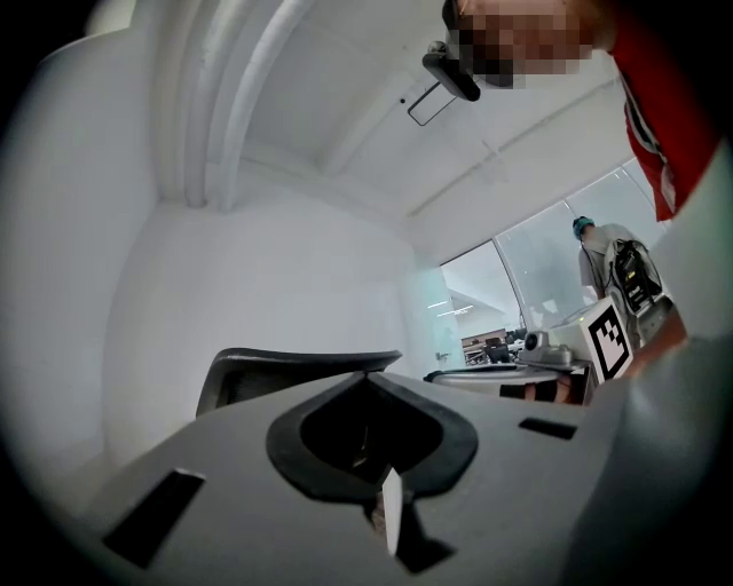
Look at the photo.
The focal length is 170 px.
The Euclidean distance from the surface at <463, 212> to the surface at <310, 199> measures 2.19 m.
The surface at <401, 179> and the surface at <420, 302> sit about 1.95 m from each other.
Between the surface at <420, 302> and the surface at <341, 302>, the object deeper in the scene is the surface at <420, 302>.
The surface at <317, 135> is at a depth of 1.71 m.
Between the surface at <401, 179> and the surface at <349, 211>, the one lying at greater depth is the surface at <401, 179>.
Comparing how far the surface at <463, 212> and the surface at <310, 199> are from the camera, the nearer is the surface at <310, 199>.
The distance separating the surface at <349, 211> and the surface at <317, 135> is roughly 1.12 m.
